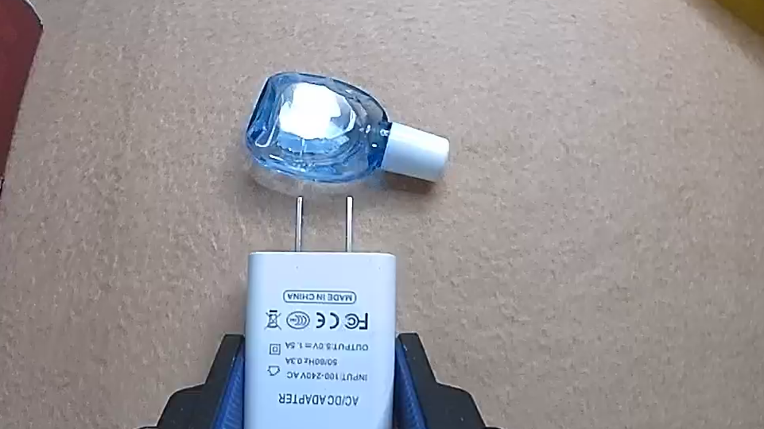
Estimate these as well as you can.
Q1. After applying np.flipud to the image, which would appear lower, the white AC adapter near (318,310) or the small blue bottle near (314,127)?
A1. the small blue bottle

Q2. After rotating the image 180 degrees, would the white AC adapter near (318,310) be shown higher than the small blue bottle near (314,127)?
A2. yes

